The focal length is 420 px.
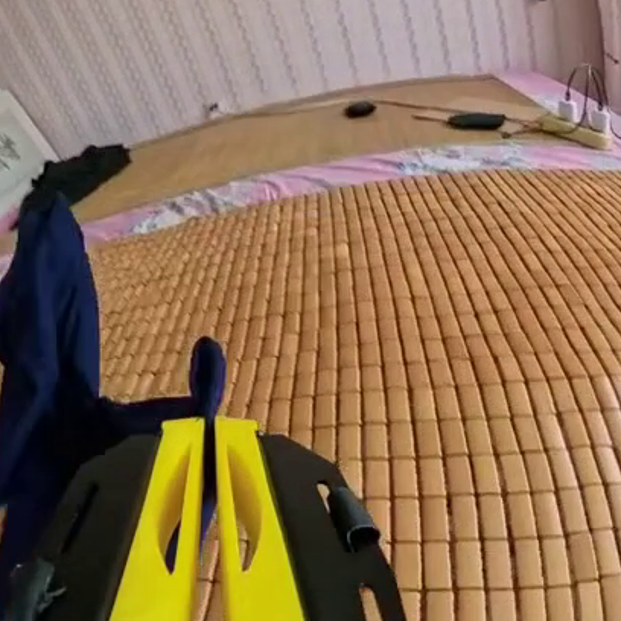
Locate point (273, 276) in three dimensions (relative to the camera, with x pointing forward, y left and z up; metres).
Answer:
(0.619, 0.052, 0.050)

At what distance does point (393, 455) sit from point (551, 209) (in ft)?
1.751

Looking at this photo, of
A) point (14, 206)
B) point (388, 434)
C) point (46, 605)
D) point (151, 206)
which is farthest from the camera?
point (14, 206)

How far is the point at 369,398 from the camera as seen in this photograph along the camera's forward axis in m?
0.406

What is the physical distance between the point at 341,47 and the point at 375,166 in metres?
0.982

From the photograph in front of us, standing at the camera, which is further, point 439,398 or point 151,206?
point 151,206

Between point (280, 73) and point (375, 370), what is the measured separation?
1.569 meters

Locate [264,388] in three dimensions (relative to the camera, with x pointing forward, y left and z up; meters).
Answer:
(0.441, 0.048, -0.081)

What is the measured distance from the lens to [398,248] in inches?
24.58

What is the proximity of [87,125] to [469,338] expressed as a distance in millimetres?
1886

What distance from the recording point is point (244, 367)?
47.7 cm

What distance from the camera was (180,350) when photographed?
526 millimetres

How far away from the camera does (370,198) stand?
2.536 feet

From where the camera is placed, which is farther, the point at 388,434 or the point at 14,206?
the point at 14,206

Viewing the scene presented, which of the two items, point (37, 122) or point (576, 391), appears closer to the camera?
point (576, 391)

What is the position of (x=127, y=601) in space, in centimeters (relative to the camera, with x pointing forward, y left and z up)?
(5.4, 2.9, -4.7)

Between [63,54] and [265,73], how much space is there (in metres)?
0.864

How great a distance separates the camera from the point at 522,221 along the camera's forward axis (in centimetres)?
63.3

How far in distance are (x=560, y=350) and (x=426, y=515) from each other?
0.238 metres

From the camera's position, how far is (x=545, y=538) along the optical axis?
0.276 m

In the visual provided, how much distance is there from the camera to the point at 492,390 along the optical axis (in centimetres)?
39.4

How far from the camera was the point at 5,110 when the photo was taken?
150.5 centimetres

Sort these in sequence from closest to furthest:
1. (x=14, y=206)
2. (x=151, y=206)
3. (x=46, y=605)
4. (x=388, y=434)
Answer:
(x=46, y=605) < (x=388, y=434) < (x=151, y=206) < (x=14, y=206)
